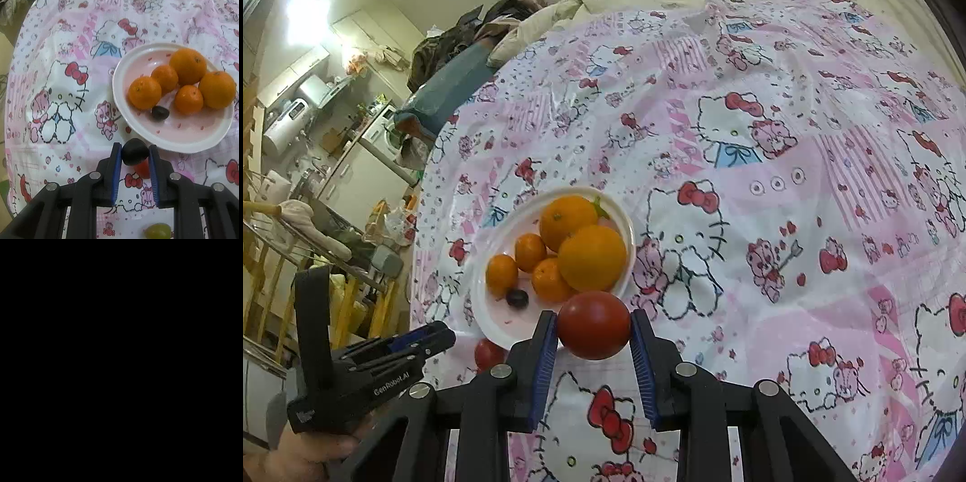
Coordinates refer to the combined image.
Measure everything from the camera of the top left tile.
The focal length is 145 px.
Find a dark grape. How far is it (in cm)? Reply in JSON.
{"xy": [134, 154], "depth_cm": 11.2}
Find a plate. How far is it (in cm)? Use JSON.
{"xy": [194, 142], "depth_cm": 17.7}
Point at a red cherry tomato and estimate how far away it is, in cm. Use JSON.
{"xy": [142, 168], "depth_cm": 16.0}
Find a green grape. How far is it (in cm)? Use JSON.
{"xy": [157, 232], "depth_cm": 12.4}
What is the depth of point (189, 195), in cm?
6.1
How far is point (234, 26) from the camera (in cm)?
30.0
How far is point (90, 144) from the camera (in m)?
0.179
